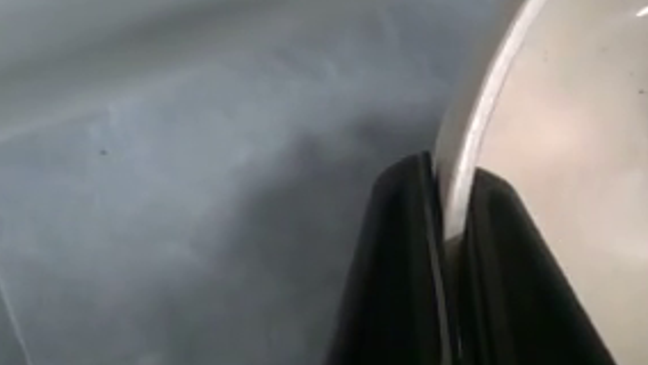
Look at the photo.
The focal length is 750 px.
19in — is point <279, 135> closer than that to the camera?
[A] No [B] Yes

[A] No

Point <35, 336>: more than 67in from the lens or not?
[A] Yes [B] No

[B] No

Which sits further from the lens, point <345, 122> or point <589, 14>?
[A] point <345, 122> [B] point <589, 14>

[A] point <345, 122>

